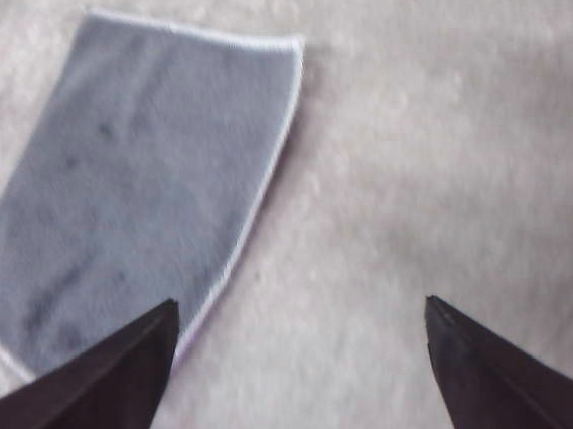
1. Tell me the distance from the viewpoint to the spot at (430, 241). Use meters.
0.210 meters
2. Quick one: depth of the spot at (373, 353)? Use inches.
8.2 inches
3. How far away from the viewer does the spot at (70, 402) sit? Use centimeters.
7.7 centimeters
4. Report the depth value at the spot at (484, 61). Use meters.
0.219 meters
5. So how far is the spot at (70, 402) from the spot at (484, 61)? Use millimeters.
221 millimeters
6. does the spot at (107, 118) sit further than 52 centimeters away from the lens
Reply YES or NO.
NO
